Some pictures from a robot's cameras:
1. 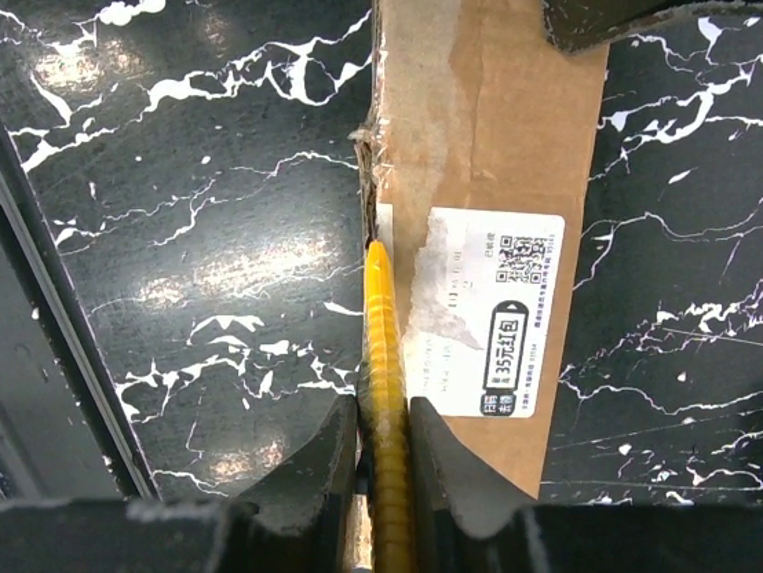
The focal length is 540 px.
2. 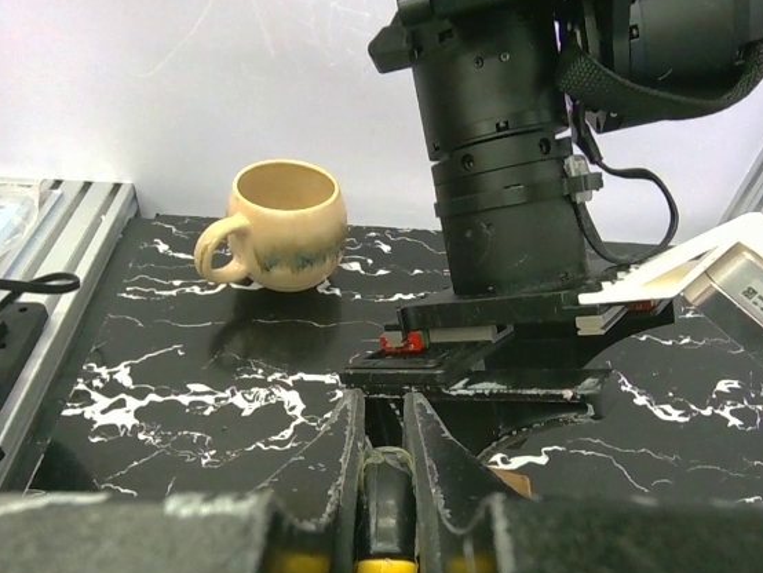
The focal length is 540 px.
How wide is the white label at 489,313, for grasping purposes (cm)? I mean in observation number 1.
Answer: 4.9cm
